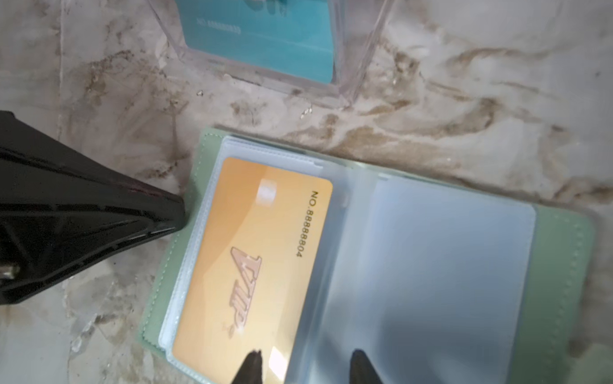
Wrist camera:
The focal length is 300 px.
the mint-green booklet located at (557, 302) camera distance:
9.5 centimeters.
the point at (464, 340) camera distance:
9.7 centimeters.
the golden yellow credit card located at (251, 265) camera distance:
12.3 centimeters.
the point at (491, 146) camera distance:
10.9 centimeters.
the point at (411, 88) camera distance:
12.2 centimeters.
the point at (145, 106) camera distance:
17.5 centimeters.
